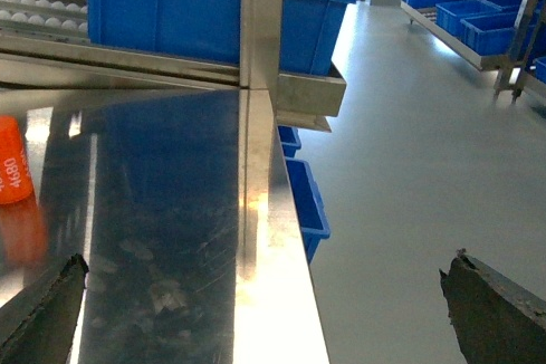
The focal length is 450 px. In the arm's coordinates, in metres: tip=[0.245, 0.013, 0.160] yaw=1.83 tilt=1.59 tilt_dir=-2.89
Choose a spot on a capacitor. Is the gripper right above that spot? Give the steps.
Capacitor: pixel (0, 160)
Spot straight below the gripper: below the picture
Offset right in the picture: about -0.234 m
Offset up in the picture: about 0.309 m
Picture right, in the arm's axes = (cos(yaw), sin(yaw)) = (cos(1.83), sin(1.83)) = (-0.256, 0.967)
Picture up, in the arm's axes = (-sin(yaw), cos(yaw)) = (-0.967, -0.256)
Move = offset right * picture right + offset up * picture up = -0.234 * (-0.256, 0.967) + 0.309 * (-0.967, -0.256) = (-0.239, -0.305) m
Goal = tip + move = (0.245, 0.013) + (-0.239, -0.305) = (0.006, -0.292) m
Distance to move = sqrt((-0.239)^2 + (-0.305)^2) = 0.387 m
Lined up (within 0.02 m)? 0.387 >= 0.02, so no
